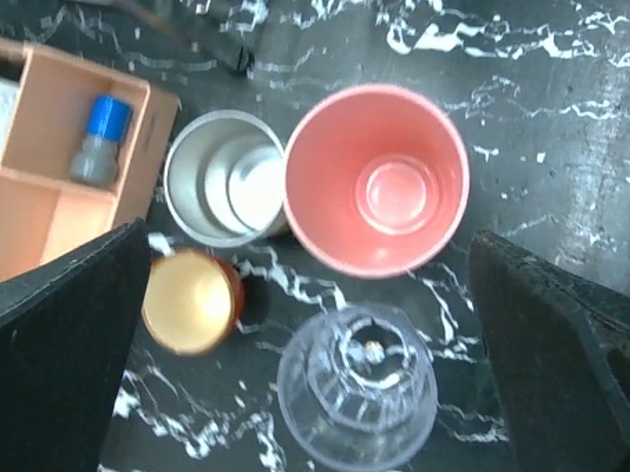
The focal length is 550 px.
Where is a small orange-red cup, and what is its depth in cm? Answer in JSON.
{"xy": [193, 301], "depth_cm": 34.6}
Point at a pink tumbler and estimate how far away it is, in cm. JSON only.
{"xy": [377, 180], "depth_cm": 37.2}
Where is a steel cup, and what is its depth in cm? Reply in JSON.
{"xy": [226, 195], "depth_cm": 39.5}
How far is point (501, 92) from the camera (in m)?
0.361
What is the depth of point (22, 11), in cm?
46.2
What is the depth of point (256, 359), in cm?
38.5
